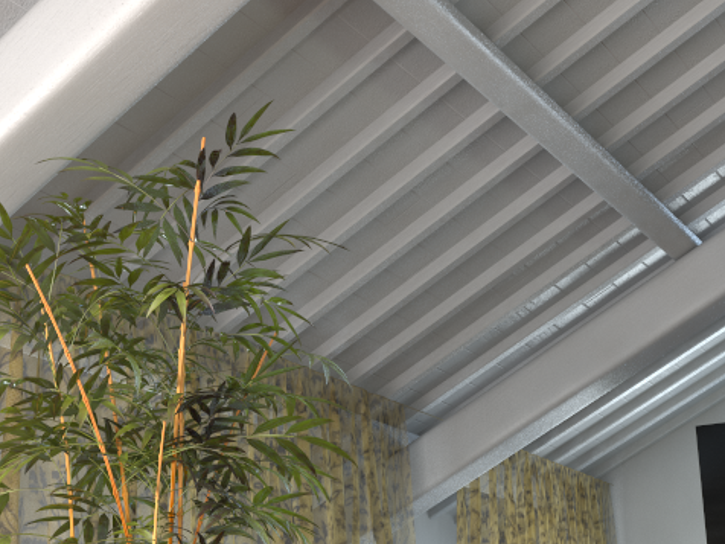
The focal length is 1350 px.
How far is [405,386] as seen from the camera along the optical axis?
7.75 m

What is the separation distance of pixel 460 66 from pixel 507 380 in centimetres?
291

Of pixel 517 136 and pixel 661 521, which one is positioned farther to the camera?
pixel 661 521

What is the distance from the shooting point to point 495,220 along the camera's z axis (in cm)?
674

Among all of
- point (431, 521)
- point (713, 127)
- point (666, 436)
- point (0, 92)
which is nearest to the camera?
point (0, 92)

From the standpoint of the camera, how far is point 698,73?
6.44 meters

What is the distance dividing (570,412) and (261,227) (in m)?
2.65

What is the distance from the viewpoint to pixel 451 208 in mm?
6383

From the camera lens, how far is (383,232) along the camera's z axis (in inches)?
252

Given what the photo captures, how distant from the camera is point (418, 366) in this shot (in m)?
7.71

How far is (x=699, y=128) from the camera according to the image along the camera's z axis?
22.4ft

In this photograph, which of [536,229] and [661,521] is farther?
[661,521]

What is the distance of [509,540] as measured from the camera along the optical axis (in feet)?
58.0

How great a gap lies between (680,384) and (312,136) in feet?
17.0

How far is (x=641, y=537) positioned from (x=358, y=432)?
2519 millimetres

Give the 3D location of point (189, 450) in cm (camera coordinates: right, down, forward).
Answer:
(-47, 49, 368)

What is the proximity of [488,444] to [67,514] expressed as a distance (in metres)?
2.95

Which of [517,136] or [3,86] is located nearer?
[3,86]

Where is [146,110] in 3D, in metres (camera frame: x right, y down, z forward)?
(-0.79, -0.59, 4.96)

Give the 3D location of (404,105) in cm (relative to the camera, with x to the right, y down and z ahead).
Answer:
(16, -67, 561)

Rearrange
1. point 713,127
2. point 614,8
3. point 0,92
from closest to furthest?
point 0,92 < point 614,8 < point 713,127

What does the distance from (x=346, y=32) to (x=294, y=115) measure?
0.39 metres

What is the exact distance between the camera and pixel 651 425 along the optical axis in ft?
34.1
